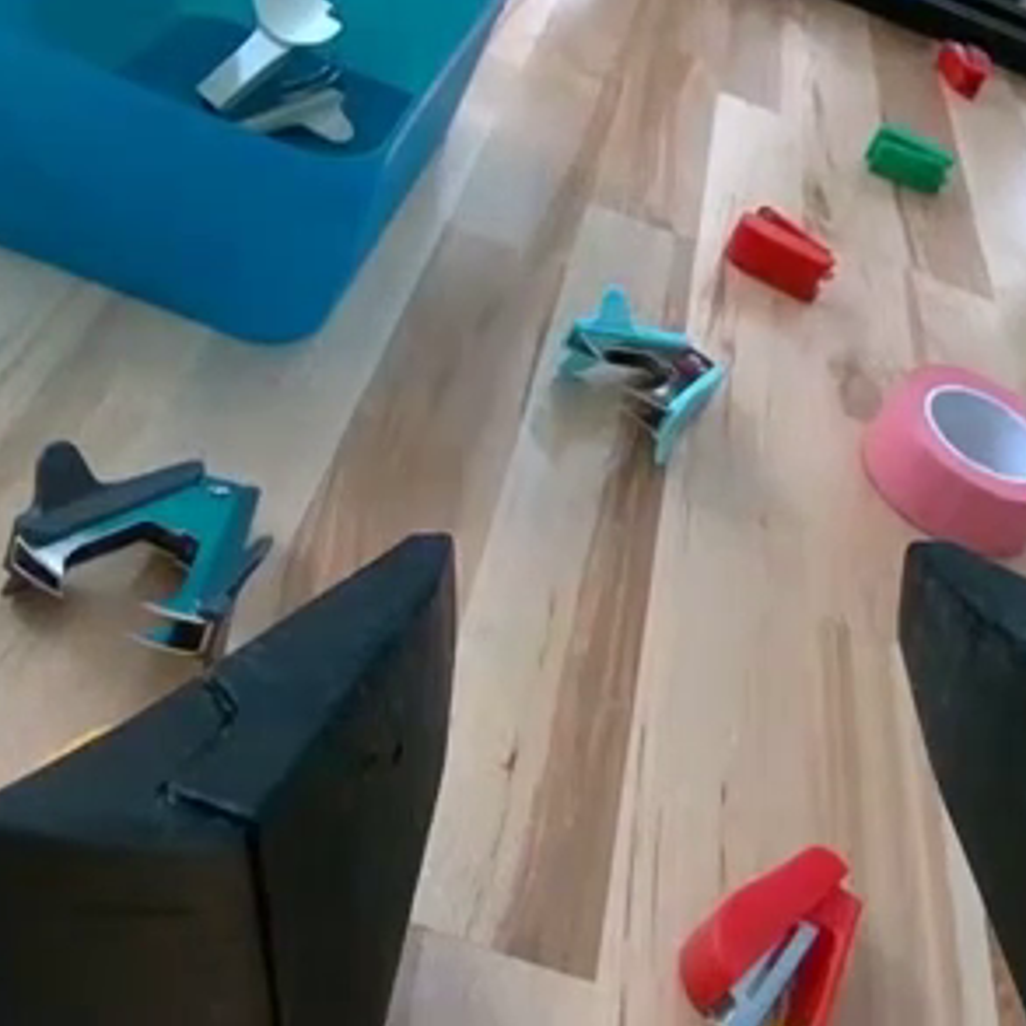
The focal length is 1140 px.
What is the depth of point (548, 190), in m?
0.426
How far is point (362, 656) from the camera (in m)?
0.079
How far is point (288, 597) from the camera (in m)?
0.257
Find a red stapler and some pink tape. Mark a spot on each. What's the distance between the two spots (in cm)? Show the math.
Red stapler: at (772, 943), depth ≈ 21.7 cm
Pink tape: at (968, 467), depth ≈ 33.9 cm
Difference across the image ≈ 11.7 cm
Depth difference = 33.9 - 21.7 = 12.2 cm
Straight-line distance = √(difference across the image² + depth difference²) = √(11.7² + 12.2²) = 16.9 cm
